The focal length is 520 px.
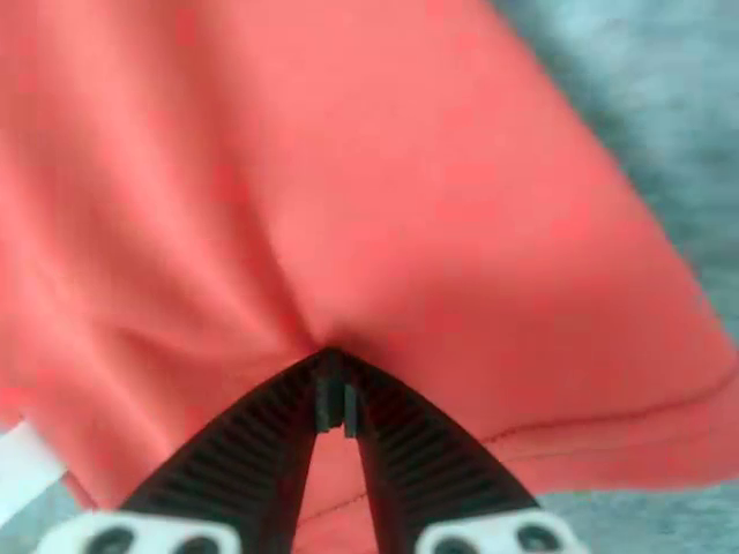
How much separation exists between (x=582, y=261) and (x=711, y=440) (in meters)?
0.054

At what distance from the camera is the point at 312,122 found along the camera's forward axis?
98 mm

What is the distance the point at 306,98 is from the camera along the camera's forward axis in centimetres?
9.6

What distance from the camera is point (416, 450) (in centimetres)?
9.4

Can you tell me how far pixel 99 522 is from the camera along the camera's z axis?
71 mm

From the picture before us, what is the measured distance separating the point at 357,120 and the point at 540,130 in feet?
0.106

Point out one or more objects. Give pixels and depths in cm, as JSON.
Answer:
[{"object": "red shirt", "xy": [348, 173], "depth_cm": 10.2}]

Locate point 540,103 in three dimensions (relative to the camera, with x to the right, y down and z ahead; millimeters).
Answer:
(27, -29, 86)

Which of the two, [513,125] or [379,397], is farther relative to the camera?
[379,397]

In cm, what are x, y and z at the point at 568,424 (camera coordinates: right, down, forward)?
(4.2, 3.3, 11.6)

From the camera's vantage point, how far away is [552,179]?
0.297ft

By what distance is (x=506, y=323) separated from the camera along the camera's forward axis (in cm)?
10.7

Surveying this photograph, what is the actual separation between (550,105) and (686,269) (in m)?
0.041

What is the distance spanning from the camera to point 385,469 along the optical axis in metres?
0.090

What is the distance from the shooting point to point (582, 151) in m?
0.088

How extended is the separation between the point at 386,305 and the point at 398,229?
1.9 centimetres

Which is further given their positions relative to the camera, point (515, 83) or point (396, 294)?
point (396, 294)
